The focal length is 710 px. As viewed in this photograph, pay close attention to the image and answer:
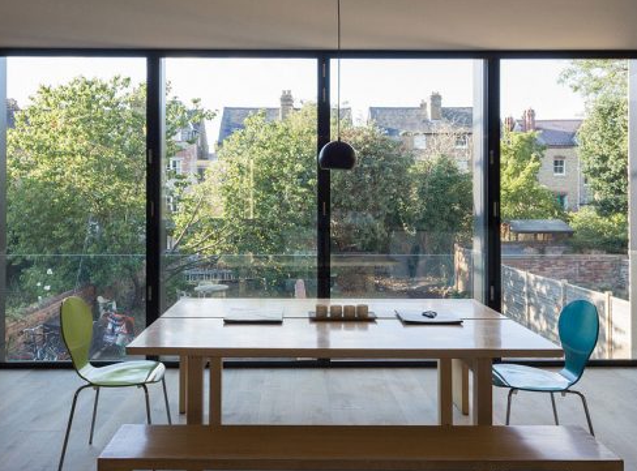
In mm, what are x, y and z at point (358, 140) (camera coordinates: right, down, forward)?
(323, -774, 5851)

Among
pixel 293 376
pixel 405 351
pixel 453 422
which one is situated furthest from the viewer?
pixel 293 376

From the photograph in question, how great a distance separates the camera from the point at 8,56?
571cm

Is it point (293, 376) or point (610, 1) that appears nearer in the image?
point (610, 1)

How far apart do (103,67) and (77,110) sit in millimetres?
402

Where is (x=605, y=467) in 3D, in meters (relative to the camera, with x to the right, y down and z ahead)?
(0.99, 0.80, 2.45)

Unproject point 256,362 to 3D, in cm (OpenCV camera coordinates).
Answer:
(-50, 103, 576)

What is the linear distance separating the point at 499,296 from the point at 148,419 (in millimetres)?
3167

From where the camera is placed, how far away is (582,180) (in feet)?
19.3

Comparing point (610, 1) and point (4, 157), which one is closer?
point (610, 1)

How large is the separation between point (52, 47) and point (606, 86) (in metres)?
4.46

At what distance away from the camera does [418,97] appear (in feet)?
19.3

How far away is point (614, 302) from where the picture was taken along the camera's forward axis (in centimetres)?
589

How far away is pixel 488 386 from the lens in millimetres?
3255

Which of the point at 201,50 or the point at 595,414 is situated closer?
the point at 595,414

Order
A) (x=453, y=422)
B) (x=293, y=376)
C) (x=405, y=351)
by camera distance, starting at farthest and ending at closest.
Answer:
(x=293, y=376)
(x=453, y=422)
(x=405, y=351)

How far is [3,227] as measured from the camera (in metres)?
5.73

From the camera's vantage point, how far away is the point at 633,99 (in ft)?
19.4

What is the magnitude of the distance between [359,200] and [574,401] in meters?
2.24

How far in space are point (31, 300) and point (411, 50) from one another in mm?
3645

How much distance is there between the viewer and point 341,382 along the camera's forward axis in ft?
17.4

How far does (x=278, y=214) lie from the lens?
5811mm

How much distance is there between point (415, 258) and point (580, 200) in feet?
4.70
